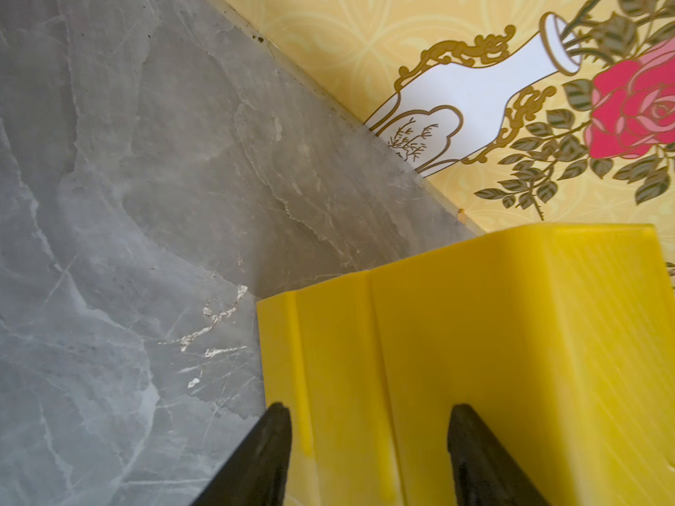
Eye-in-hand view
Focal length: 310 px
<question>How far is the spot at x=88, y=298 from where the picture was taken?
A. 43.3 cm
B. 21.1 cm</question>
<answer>B</answer>
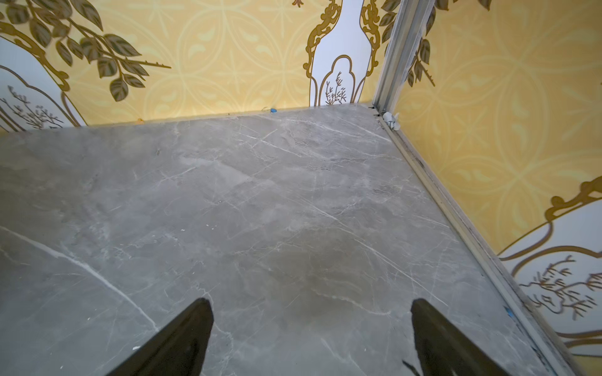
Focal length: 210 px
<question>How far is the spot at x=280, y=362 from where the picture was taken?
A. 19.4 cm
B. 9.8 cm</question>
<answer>A</answer>
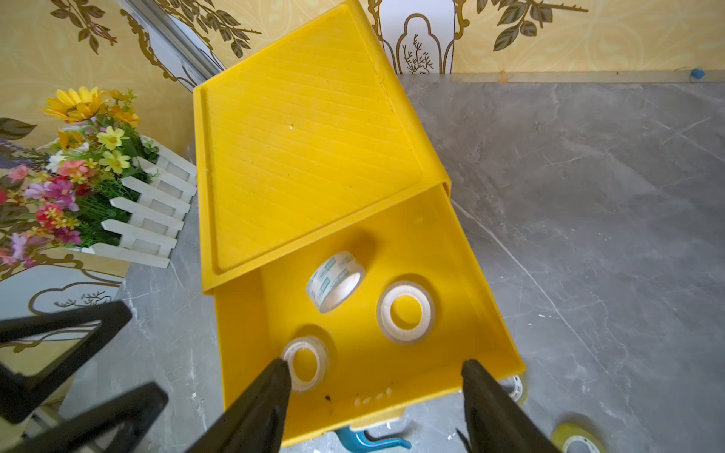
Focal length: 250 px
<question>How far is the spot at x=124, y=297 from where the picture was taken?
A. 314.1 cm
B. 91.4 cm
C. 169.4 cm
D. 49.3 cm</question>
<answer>D</answer>
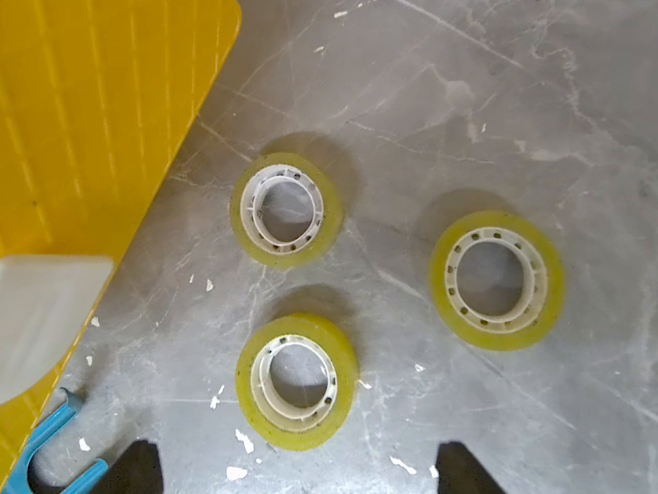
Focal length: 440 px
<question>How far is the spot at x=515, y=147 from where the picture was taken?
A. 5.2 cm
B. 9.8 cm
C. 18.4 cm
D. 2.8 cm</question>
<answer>C</answer>
